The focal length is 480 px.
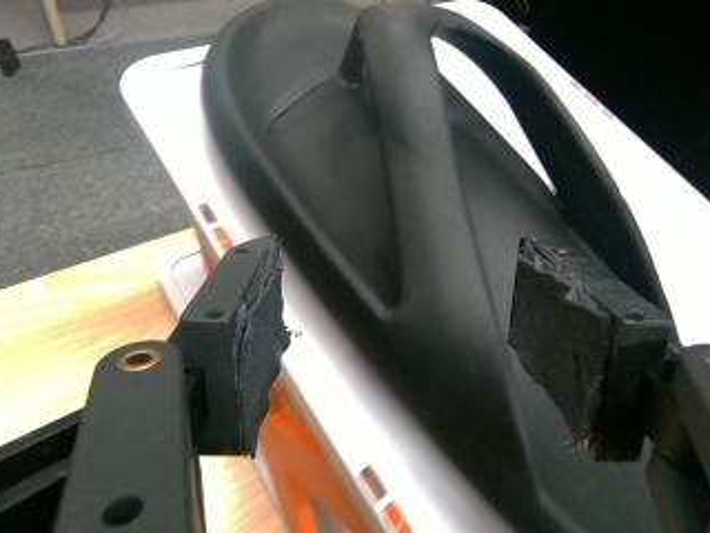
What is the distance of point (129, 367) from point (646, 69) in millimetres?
1200

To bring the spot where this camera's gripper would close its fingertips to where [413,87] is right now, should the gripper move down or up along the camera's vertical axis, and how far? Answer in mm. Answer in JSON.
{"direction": "up", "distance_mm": 69}

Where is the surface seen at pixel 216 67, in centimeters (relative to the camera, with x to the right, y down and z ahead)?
(-5.6, -8.0, 19.2)

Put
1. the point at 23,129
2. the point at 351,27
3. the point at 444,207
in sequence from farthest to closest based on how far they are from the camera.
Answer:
the point at 23,129 > the point at 351,27 > the point at 444,207

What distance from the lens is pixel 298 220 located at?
0.164 m

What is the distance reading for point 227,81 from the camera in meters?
0.188

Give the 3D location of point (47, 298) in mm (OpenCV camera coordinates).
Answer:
(-204, 21, 314)

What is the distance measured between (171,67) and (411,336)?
0.520 ft

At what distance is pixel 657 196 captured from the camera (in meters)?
0.251

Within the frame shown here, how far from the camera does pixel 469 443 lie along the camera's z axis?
141 mm

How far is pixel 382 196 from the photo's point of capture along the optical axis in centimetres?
17.6

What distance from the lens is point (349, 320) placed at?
0.157m

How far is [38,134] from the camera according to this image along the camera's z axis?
113.5cm

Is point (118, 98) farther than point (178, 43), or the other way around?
point (178, 43)

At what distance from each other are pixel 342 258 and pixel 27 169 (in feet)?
3.958

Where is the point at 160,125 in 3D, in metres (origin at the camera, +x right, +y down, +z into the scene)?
(-0.078, -0.057, 0.192)

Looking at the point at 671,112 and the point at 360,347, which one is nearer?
the point at 360,347

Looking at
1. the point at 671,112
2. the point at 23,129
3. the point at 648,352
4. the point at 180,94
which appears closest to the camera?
the point at 648,352

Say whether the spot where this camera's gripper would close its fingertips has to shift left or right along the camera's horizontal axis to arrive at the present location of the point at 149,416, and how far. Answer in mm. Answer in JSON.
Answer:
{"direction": "left", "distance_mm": 35}

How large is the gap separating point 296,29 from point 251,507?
10.24 inches

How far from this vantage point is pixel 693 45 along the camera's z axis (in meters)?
0.912

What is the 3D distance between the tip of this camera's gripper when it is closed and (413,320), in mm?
32

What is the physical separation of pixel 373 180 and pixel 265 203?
0.135ft

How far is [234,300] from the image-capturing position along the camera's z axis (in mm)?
79

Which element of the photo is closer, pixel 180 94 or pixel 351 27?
pixel 180 94

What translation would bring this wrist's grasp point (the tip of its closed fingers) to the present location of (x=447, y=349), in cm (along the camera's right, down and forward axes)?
(1.7, 1.7, 2.5)
